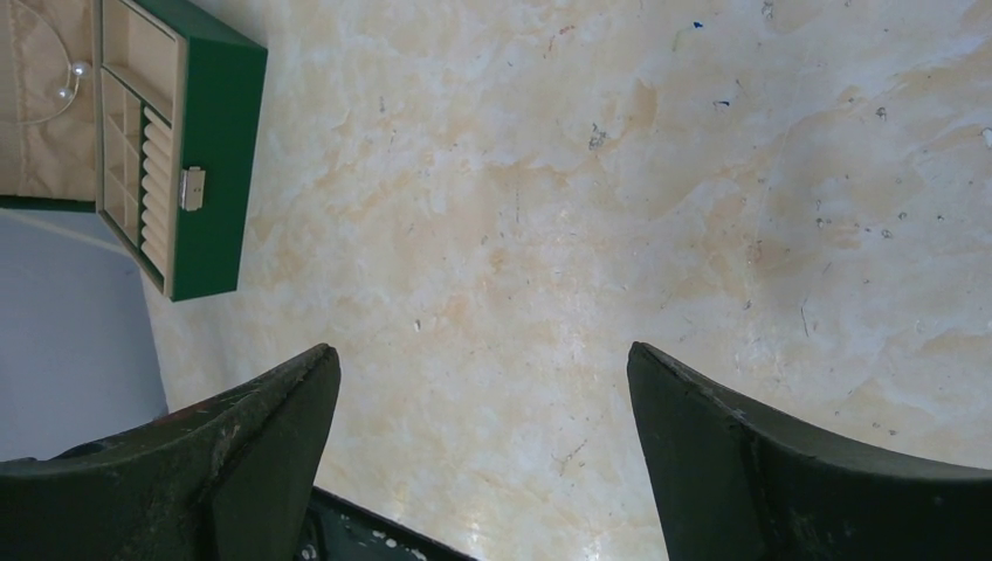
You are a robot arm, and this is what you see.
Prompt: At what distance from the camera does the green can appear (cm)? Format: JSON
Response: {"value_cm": null}

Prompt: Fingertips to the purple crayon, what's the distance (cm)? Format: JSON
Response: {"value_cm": null}

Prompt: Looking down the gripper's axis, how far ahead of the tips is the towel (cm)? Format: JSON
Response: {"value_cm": null}

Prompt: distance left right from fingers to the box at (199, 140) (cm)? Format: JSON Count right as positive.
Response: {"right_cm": -22.5}

